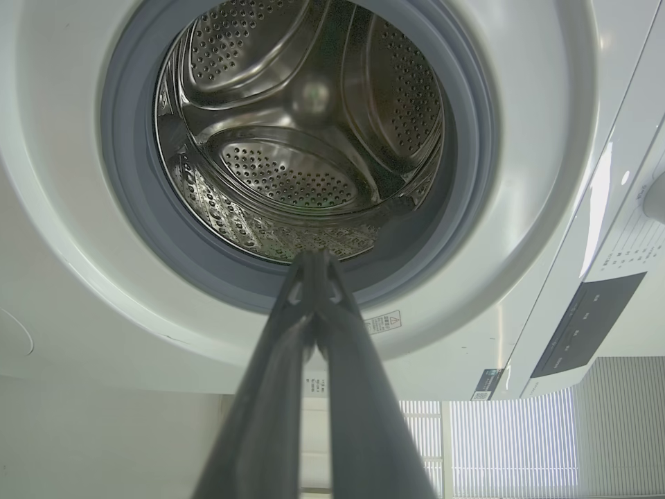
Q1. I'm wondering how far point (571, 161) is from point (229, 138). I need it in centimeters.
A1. ~58.3 cm

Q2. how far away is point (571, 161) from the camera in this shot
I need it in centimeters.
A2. ~28.5 cm

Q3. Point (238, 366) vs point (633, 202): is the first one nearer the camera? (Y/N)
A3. N

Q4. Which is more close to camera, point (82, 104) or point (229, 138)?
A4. Point (82, 104)

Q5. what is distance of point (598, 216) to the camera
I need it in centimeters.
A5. ~31.3 cm

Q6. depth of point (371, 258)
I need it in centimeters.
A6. ~41.8 cm

